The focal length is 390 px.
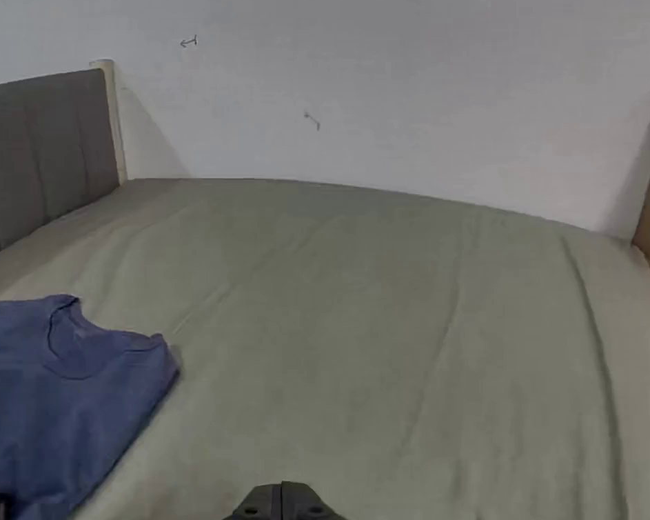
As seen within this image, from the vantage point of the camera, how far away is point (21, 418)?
0.872ft

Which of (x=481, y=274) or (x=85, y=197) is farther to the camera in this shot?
(x=85, y=197)

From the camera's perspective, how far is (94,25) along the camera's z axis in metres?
0.92

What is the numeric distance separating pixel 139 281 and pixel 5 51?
4.095ft

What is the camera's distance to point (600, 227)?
0.93m

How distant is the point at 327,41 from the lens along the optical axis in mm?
878

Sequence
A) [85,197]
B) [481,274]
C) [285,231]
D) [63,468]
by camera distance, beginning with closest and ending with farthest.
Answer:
[63,468] < [481,274] < [285,231] < [85,197]

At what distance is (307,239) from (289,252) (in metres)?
0.06

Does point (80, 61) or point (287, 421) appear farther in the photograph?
point (80, 61)

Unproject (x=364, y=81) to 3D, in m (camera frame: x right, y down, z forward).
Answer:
(0.103, -0.438, 0.907)

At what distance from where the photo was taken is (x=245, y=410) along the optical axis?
1.054 feet

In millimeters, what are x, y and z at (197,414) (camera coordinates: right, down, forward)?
(-111, 134, 312)

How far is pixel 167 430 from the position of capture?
29.2 centimetres

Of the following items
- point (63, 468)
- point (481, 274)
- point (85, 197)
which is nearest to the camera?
point (63, 468)

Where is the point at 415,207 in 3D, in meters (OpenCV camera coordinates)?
(0.204, -0.122, 0.876)

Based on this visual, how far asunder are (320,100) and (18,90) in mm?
717

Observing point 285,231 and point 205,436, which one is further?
point 285,231

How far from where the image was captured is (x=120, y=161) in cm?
107.0

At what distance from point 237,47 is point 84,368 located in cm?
87.6

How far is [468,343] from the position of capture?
430 millimetres

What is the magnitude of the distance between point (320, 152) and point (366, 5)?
396 millimetres

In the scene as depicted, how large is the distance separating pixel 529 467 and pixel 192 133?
1.07 metres

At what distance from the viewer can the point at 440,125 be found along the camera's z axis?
91.9 centimetres
